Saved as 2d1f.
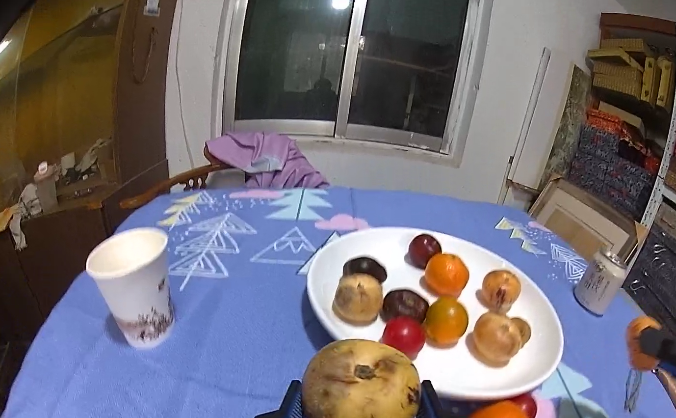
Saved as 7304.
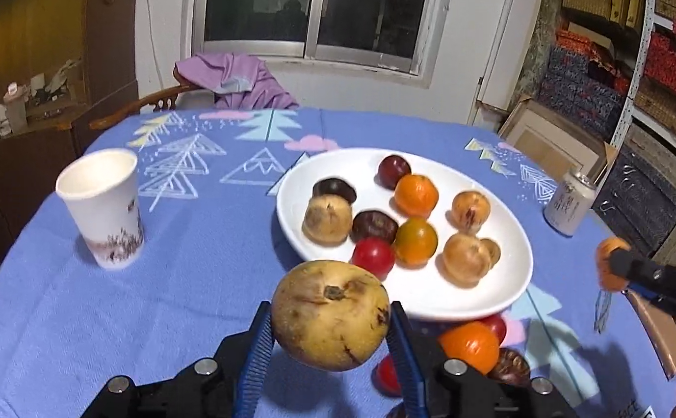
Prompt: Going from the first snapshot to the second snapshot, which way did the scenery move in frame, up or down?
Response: Up.

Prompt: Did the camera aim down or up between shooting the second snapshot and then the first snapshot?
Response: Up.

